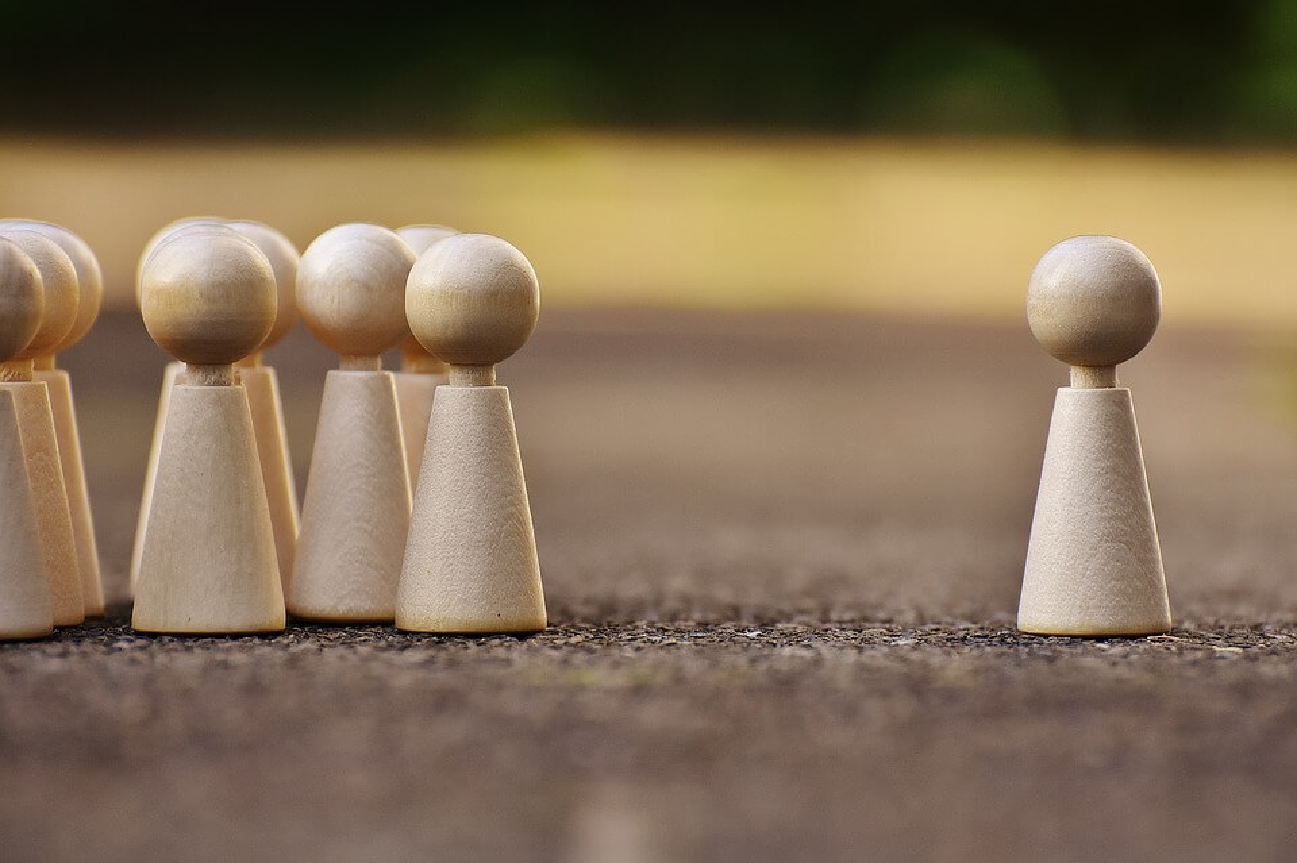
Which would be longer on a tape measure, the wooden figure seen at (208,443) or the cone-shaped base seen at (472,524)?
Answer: the wooden figure
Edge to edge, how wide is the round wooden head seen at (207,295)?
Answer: 0.018 m
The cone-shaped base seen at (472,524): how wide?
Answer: 0.016 m
